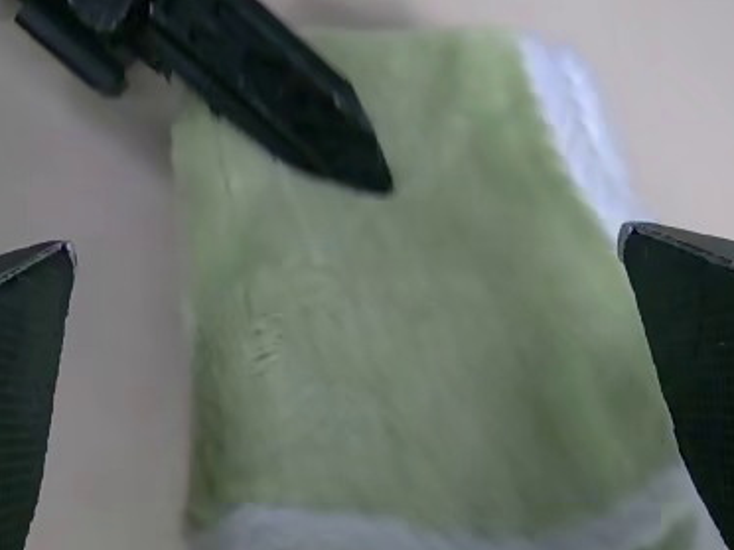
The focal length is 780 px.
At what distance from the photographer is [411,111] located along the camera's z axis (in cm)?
23.6

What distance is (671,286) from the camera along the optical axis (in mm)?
97

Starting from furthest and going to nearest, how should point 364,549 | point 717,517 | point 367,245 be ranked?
point 367,245
point 364,549
point 717,517

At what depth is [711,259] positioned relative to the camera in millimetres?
89

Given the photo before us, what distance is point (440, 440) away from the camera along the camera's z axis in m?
0.164

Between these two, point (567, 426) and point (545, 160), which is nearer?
point (567, 426)

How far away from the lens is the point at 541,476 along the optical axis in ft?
0.536

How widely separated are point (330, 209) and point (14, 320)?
129 millimetres

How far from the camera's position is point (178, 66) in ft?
0.636

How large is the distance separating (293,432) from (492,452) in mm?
41

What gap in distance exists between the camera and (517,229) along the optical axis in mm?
210

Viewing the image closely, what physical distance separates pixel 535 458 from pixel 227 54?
11.9cm

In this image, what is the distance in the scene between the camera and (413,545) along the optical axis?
0.491 ft

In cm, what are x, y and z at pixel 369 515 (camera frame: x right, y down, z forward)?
(0.0, 4.5, 15.1)

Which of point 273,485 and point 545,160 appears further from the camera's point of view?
point 545,160

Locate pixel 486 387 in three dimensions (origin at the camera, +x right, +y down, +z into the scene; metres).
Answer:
(0.025, 0.024, 0.174)

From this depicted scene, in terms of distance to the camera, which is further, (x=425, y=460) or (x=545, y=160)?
(x=545, y=160)

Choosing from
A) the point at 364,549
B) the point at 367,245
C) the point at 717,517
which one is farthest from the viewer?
the point at 367,245

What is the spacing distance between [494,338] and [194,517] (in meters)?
0.077

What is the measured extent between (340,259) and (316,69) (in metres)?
0.052

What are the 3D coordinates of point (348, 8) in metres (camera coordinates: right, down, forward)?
(-0.007, -0.097, 0.278)

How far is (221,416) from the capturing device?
0.159m
